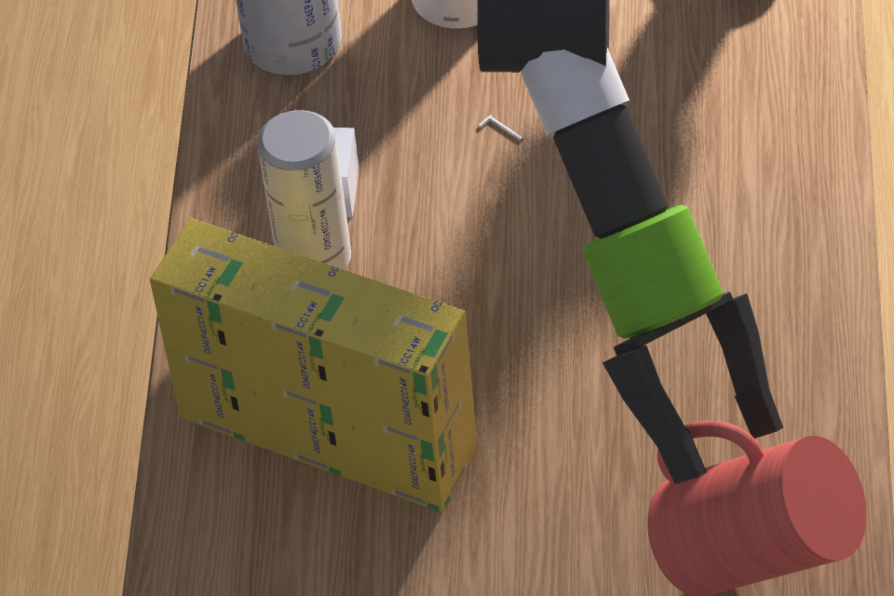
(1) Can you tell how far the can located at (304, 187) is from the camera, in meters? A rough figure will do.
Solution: 2.0 m
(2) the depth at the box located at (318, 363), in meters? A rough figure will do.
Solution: 1.9 m
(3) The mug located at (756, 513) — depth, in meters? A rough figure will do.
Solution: 1.8 m
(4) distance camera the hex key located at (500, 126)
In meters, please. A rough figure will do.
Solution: 2.2 m
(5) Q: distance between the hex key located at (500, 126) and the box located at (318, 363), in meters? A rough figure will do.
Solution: 0.3 m
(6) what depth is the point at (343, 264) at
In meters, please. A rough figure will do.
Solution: 2.1 m
